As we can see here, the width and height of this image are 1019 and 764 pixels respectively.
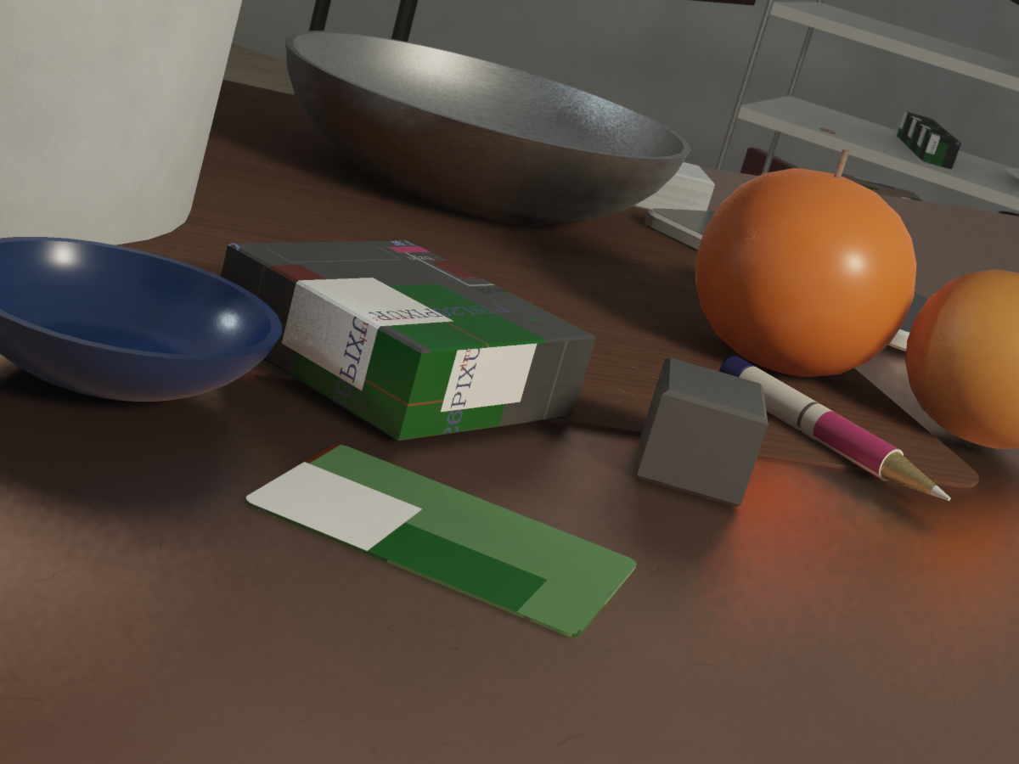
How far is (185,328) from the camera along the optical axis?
0.483 meters

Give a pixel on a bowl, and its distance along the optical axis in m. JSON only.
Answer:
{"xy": [126, 317], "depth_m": 0.484}

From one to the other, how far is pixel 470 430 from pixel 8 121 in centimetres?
16.8

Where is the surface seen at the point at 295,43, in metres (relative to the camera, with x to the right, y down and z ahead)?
(-0.093, -0.147, 0.754)

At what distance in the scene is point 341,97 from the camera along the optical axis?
0.692 m

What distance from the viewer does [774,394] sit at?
1.897ft

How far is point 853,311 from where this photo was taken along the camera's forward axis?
59.8 cm

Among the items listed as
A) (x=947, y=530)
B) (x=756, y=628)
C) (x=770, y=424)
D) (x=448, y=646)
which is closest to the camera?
(x=448, y=646)

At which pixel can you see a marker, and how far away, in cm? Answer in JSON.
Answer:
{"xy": [834, 430], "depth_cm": 55.9}

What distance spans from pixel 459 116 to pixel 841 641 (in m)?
0.463

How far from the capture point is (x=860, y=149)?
2378mm

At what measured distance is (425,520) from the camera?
425mm

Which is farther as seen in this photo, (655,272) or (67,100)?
(655,272)

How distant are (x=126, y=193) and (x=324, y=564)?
0.215 metres

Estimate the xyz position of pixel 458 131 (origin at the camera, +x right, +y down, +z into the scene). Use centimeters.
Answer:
(-2.0, -9.7, 67.4)

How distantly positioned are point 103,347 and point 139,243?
16.8 centimetres

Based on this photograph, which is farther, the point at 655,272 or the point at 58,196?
the point at 655,272

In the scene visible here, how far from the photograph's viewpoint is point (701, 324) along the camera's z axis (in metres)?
0.671

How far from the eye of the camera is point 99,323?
479 millimetres
